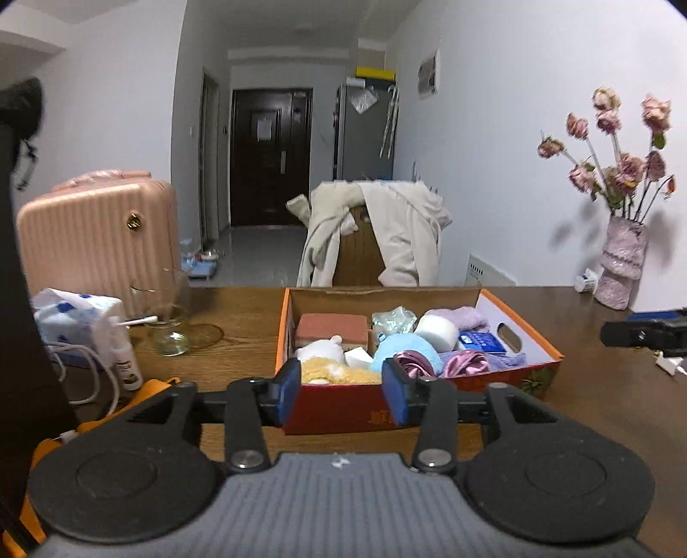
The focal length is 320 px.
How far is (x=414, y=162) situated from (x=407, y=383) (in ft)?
8.518

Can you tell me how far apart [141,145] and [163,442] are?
2.880m

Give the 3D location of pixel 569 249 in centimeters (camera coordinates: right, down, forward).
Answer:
(78.9, -12.9, 90.3)

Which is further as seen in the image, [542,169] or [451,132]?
[451,132]

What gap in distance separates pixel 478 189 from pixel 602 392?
138.4 centimetres

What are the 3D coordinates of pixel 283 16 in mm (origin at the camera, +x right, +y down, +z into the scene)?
(-640, -2936, 2528)

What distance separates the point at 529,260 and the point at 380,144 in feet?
7.128

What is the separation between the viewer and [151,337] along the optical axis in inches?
15.72

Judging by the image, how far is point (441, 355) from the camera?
1.295 ft

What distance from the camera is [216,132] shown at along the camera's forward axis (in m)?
3.559

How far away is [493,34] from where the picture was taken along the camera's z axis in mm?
1093

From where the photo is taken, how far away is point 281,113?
13.462 feet

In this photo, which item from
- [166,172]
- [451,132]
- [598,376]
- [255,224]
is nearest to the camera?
[598,376]

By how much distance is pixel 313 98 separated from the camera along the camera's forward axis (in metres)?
4.061

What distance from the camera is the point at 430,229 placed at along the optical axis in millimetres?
1149

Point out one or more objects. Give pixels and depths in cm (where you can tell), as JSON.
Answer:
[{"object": "pale pink vase", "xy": [620, 268]}, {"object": "pink ribbed suitcase", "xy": [99, 240], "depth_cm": 39.0}, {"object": "dark door", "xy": [270, 156], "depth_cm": 433.2}, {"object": "small white spray bottle", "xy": [122, 356], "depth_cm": 30.6}, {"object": "empty clear glass", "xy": [170, 317]}, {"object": "blue-dotted tissue pack", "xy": [72, 317], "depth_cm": 31.6}]

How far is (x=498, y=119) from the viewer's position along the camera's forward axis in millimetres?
1241

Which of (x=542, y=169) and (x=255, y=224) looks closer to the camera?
(x=542, y=169)
